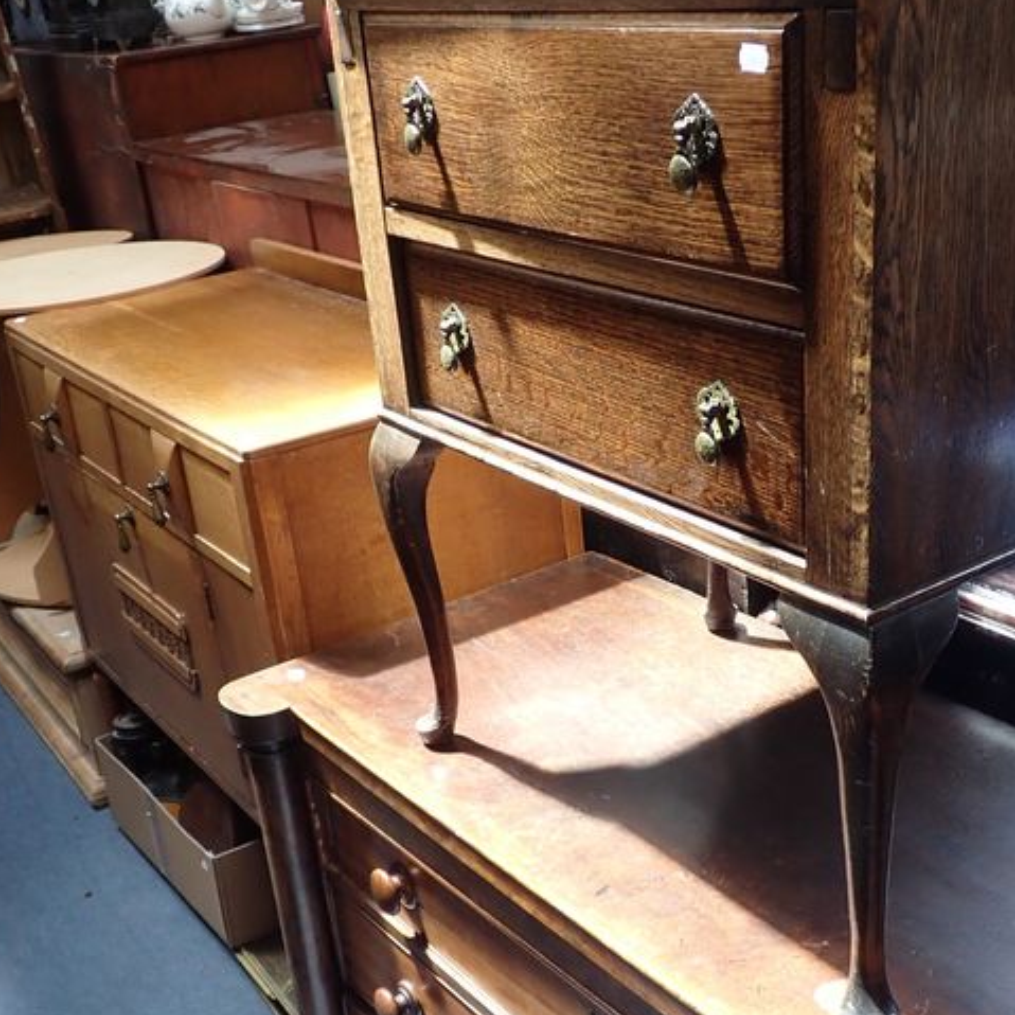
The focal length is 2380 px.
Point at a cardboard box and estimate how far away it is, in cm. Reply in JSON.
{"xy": [191, 861], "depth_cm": 312.6}
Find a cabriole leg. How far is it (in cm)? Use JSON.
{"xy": [867, 770], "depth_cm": 180.9}
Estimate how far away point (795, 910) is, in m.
2.039
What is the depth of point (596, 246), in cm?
186.3
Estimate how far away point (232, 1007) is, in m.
3.047
